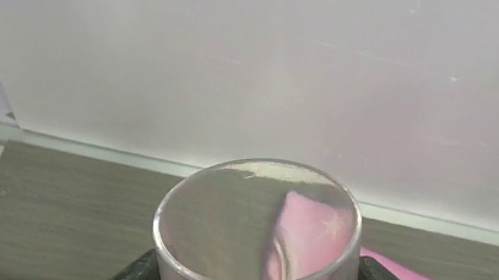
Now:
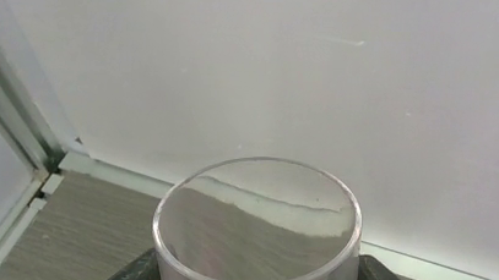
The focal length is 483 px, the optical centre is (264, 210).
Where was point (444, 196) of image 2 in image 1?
[285, 144]
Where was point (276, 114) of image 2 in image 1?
[182, 98]
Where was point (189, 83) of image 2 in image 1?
[121, 79]
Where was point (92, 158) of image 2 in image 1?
[22, 128]
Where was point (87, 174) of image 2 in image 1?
[21, 141]
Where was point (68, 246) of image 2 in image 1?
[23, 198]
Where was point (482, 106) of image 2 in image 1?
[303, 96]
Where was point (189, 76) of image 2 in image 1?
[122, 75]
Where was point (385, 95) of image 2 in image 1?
[251, 90]
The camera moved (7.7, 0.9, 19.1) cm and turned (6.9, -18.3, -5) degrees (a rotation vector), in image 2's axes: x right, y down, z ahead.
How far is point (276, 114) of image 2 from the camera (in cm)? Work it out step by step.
In image 1: (182, 98)
Lens distortion: small
Corrected for the turn = (182, 98) rotated by (-6.9, 18.3, 5) degrees = (345, 158)
Parallax in x = 345 − 276 = 69 px
Pixels from centre = 345 − 264 = 81 px
Depth = (focal length × move right − pixels from centre × move ahead) ÷ parallax = (483 × 7.7 − 81 × 19.1) ÷ 69 = (3719.1 − 1547.1) ÷ 69 = 2172 ÷ 69 = 31.5 cm
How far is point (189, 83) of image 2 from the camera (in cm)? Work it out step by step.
In image 1: (121, 79)
Lens distortion: small
Corrected for the turn = (121, 79) rotated by (-6.9, 18.3, 5) degrees = (289, 139)
Parallax in x = 289 − 189 = 100 px
Pixels from centre = 289 − 264 = 25 px
Depth = (focal length × move right − pixels from centre × move ahead) ÷ parallax = (483 × 7.7 − 25 × 19.1) ÷ 100 = (3719.1 − 477.5) ÷ 100 = 3241.6 ÷ 100 = 32.4 cm
